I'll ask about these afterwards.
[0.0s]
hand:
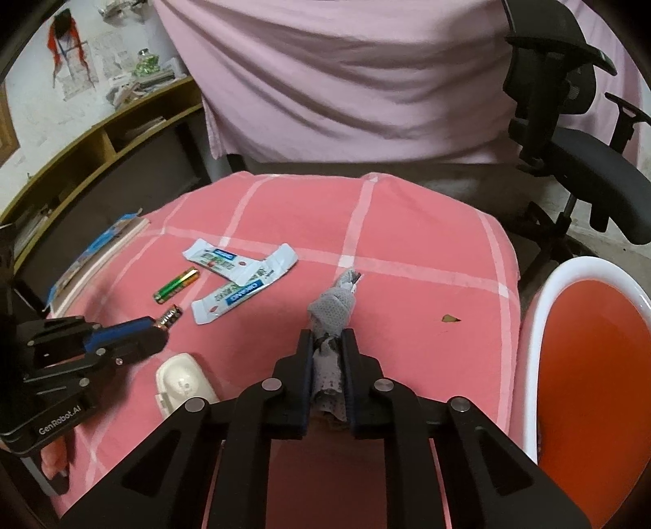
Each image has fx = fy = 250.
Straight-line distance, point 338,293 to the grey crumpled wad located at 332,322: 19 millimeters.
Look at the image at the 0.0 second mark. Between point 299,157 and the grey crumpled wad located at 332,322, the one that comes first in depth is the grey crumpled wad located at 332,322.
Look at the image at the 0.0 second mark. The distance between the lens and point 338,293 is 132 millimeters.
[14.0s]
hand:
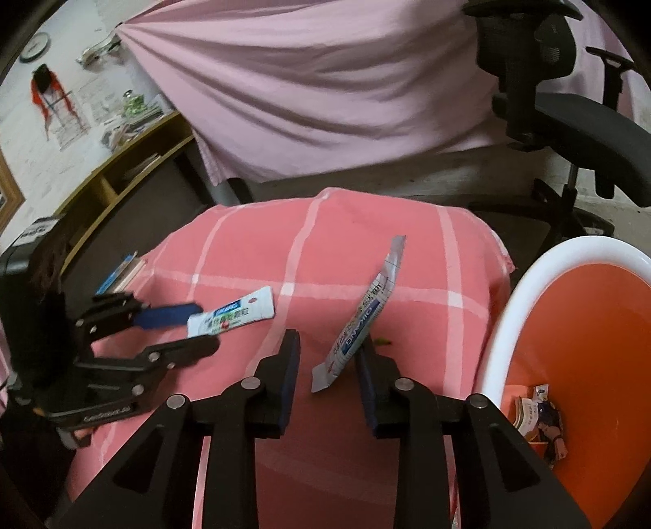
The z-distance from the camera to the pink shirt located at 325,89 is 661 millimeters.
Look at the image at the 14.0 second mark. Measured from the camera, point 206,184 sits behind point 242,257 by 1046 millimeters.
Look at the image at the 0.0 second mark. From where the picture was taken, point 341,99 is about 691 millimeters away.
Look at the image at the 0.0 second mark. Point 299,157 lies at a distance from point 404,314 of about 896 millimeters.
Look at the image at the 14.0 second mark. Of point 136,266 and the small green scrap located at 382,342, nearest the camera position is the small green scrap located at 382,342.
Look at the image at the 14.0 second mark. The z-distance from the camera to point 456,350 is 107 millimeters.
